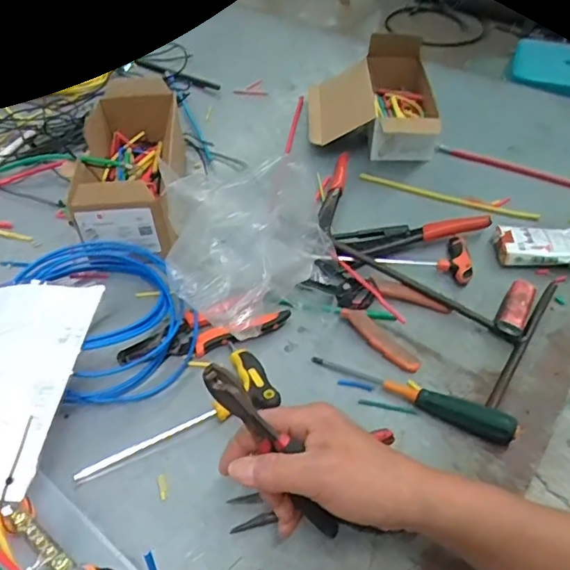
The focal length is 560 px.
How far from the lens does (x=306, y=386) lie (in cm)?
52.6

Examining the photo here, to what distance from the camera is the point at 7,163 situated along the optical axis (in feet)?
2.481

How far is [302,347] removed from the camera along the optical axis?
0.559 meters

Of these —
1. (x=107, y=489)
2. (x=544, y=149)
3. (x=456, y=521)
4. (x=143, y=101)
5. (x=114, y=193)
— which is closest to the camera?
(x=456, y=521)

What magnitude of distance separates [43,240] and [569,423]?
3.616 feet

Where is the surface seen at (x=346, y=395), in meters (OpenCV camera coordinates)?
(0.057, 0.103, 0.519)

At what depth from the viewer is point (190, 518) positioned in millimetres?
445

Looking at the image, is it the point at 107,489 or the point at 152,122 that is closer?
the point at 107,489

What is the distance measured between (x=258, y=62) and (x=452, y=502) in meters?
0.870

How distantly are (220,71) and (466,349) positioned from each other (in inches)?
26.06

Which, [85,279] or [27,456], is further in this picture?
[85,279]

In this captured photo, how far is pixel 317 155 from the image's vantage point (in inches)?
30.15

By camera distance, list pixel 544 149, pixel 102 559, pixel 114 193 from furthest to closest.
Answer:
pixel 544 149 > pixel 114 193 > pixel 102 559

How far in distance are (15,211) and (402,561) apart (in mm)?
596

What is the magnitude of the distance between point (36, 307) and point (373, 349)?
13.13 inches

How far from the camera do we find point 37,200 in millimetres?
711

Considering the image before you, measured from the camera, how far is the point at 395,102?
819 millimetres

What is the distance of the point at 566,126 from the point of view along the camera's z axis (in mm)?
812

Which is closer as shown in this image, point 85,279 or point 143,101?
point 85,279

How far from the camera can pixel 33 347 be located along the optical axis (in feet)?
1.649

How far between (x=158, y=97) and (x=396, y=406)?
1.650ft

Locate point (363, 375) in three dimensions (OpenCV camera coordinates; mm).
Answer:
(74, 86, 529)

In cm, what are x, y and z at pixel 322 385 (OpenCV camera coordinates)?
(3.6, 9.5, 52.6)
